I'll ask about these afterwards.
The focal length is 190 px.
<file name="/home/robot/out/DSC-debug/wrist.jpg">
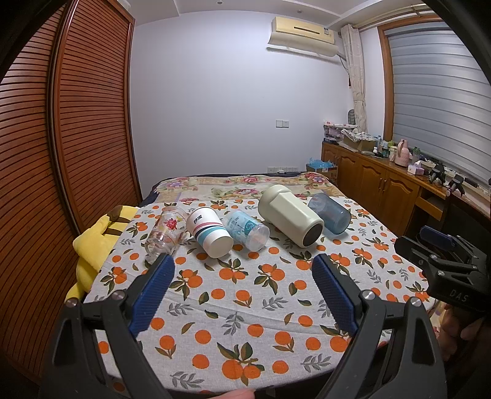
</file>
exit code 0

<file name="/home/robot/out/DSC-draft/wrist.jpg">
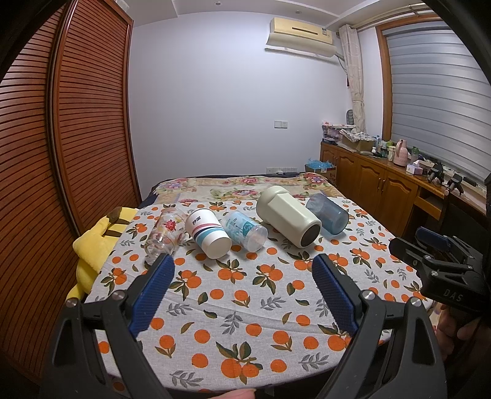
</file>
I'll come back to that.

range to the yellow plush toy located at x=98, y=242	44cm.
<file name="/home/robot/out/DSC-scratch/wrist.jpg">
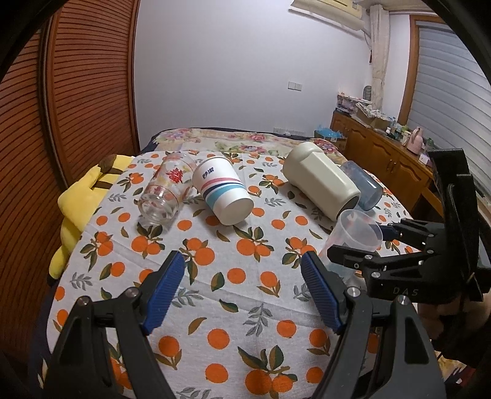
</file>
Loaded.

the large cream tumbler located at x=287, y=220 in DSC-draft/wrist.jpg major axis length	15cm.
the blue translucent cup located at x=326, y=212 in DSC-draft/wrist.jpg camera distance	40cm.
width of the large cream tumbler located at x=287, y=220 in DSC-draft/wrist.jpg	7cm.
